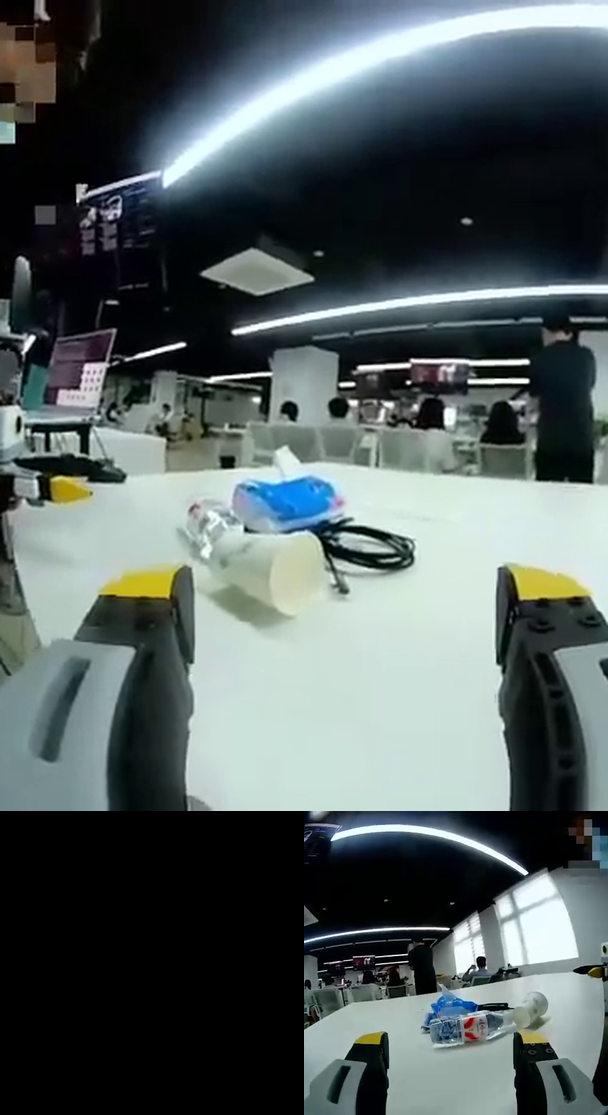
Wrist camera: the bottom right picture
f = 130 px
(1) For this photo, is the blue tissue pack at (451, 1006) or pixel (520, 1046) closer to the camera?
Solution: pixel (520, 1046)
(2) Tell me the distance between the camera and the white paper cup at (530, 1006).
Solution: 25.6 cm
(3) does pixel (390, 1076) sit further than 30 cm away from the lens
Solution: no
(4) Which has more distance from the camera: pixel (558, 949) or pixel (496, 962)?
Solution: pixel (496, 962)
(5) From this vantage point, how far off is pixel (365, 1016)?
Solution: 45.4 cm
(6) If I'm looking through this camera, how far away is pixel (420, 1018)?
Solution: 42.6 cm
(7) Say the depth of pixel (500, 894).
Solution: 295.0 cm
